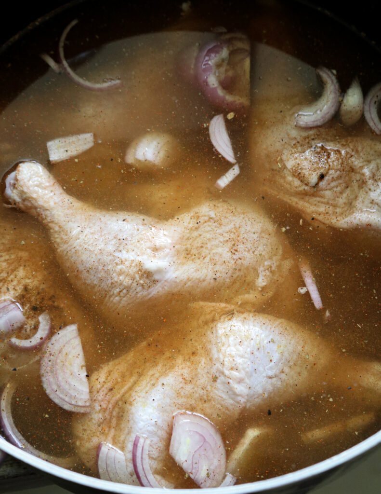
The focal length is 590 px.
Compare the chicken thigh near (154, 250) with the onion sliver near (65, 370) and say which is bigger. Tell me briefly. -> The chicken thigh, in real size.
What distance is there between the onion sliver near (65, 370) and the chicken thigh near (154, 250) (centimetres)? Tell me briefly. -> Around 10.3 cm, point to point.
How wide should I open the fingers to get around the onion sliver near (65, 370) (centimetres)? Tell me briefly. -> The onion sliver near (65, 370): about 3.2 cm.
